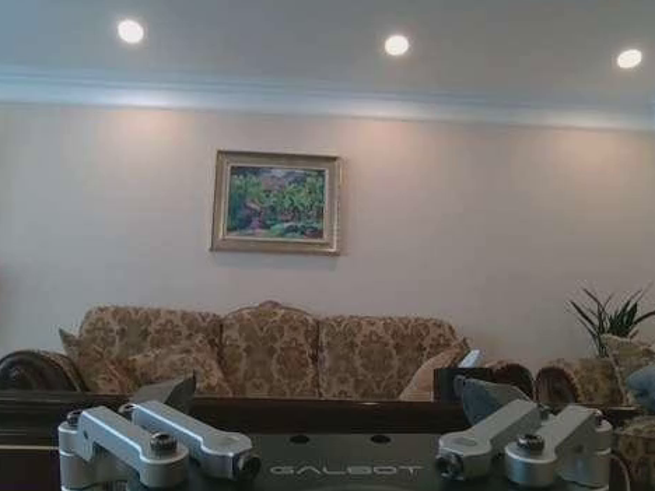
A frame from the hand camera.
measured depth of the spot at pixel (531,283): 3339 millimeters
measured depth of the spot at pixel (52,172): 3186 millimeters
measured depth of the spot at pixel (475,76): 3448 millimeters
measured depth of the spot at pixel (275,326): 2848 millimeters
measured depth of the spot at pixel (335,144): 3446 millimeters
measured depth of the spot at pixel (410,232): 3343 millimeters
